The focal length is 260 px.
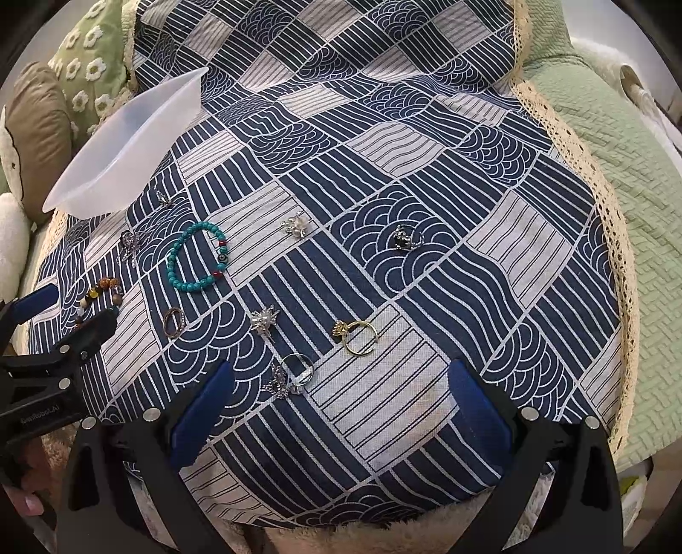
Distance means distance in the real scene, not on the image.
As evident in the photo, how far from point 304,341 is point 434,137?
9.02 inches

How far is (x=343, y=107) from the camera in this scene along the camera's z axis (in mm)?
265

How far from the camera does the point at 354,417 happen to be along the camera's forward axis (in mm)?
134

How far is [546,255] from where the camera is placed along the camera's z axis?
15.3cm

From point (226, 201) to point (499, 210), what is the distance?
9.06 inches

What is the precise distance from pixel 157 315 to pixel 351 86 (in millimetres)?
363

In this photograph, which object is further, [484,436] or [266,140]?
[266,140]

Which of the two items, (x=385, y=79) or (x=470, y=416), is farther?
(x=385, y=79)

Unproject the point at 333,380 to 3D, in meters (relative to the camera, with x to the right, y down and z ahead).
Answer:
(-0.004, 0.055, 0.144)

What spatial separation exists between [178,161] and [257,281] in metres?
0.215

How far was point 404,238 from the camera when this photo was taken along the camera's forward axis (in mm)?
170

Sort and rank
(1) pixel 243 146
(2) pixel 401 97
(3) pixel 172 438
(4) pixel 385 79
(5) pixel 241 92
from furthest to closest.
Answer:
(5) pixel 241 92
(4) pixel 385 79
(2) pixel 401 97
(1) pixel 243 146
(3) pixel 172 438

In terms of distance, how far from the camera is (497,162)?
201 millimetres

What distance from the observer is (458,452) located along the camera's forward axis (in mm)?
117

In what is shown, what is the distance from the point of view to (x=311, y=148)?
0.751ft

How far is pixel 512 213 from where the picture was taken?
175 mm

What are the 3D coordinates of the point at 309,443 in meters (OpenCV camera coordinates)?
(-0.017, 0.092, 0.131)

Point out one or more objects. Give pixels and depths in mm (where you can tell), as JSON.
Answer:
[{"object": "charm", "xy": [292, 375], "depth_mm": 147}, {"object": "gold ring", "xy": [358, 336]}]
